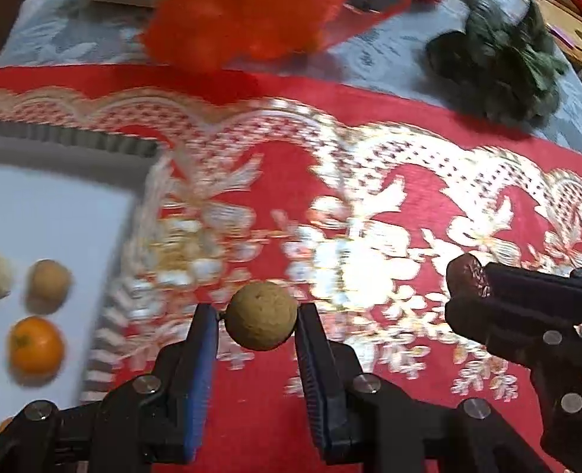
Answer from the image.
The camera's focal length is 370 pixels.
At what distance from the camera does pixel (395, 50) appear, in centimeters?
34.9

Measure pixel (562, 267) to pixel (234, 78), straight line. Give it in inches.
13.0

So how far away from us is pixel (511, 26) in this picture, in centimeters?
27.8

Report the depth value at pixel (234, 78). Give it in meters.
0.282

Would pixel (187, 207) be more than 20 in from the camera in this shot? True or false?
false

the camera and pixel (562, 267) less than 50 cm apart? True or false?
true

